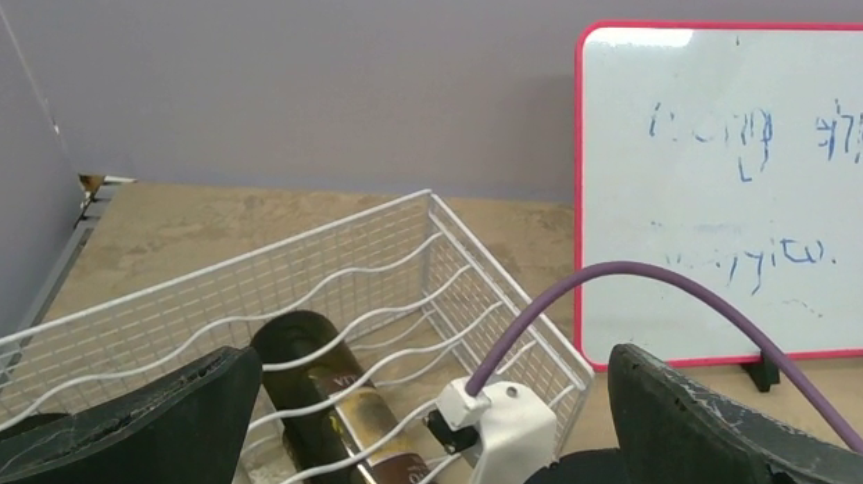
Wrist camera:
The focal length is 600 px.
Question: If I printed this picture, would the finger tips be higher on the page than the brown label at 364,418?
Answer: Yes.

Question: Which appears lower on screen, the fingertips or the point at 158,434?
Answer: The point at 158,434 is lower in the picture.

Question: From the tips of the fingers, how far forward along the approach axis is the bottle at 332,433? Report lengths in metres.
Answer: Close to 0.102 metres.

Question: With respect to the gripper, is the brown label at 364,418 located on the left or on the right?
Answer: left

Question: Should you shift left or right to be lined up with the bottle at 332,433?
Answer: From what I can see, left.

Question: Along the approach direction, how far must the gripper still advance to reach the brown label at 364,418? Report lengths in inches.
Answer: Roughly 4.5 inches.

